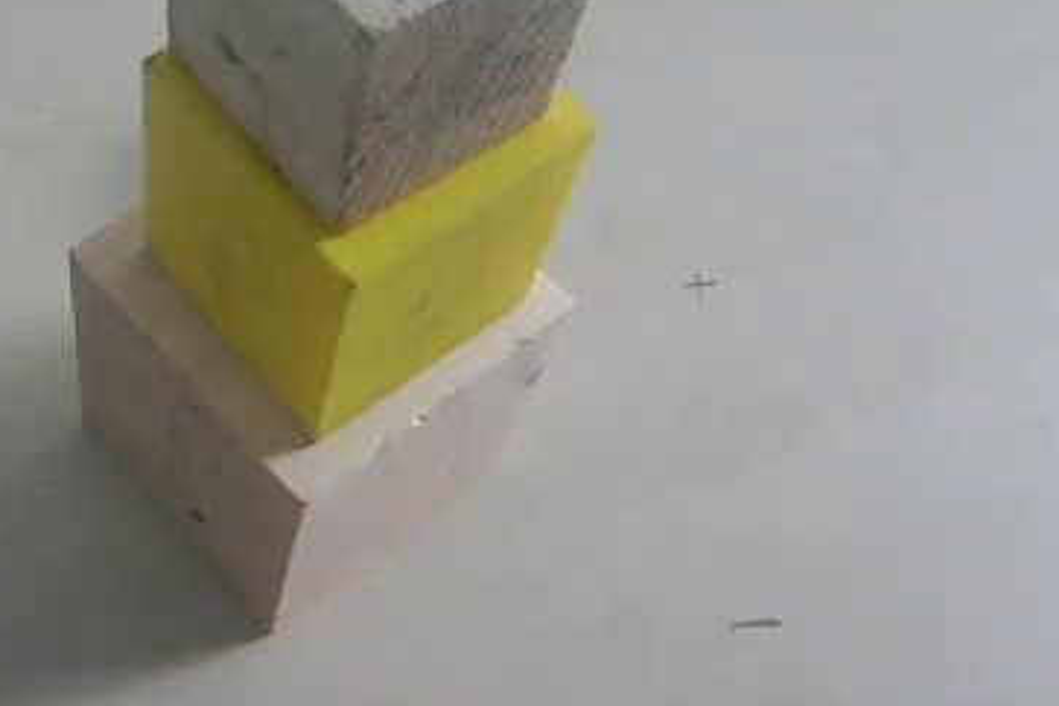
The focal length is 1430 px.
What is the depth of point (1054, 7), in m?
0.492
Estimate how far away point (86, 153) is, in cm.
41.5
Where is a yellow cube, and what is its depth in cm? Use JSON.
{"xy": [334, 316], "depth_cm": 25.1}
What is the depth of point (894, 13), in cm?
48.1
